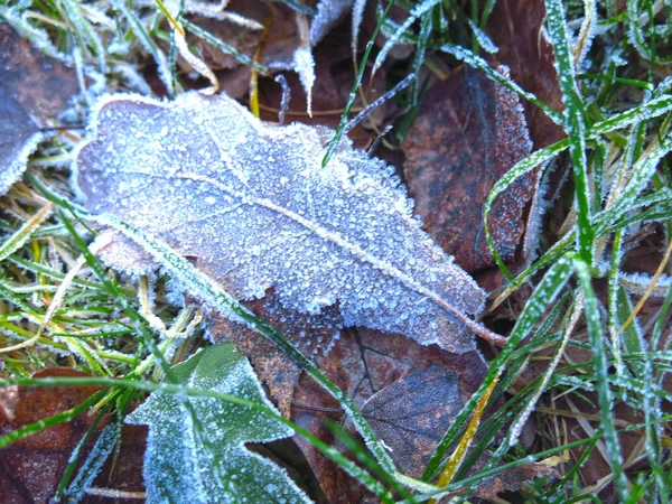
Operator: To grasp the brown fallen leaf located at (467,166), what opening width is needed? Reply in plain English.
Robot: The brown fallen leaf located at (467,166) measures 1.1 in across.
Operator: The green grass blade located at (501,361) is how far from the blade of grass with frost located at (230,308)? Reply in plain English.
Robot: As the crow flies, the blade of grass with frost located at (230,308) to the green grass blade located at (501,361) is 2.2 in.
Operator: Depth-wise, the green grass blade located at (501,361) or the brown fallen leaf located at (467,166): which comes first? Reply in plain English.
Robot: Comparing how far the green grass blade located at (501,361) and the brown fallen leaf located at (467,166) are from the camera, the nearer is the green grass blade.
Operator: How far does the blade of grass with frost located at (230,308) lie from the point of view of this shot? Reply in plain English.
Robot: From where the picture was taken, the blade of grass with frost located at (230,308) is about 6.4 in away.
